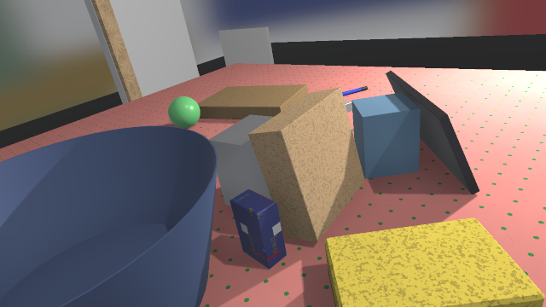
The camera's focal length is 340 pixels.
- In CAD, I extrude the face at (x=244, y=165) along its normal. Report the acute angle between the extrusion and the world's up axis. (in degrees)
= 90
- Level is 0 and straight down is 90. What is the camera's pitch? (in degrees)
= 26
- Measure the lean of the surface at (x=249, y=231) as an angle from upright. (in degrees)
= 0
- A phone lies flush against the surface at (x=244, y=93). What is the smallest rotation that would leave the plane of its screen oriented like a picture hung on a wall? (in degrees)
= 90
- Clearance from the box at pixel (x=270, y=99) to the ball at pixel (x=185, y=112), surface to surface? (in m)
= 0.01
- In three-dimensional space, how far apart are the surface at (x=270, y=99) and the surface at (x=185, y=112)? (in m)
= 0.15
